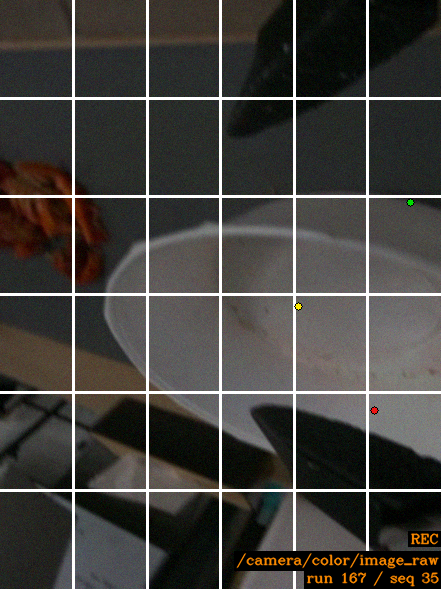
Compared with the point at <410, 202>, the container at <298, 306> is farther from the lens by 9 cm.
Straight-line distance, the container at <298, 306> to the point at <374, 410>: 10 cm.
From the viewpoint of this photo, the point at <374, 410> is 28 cm away.
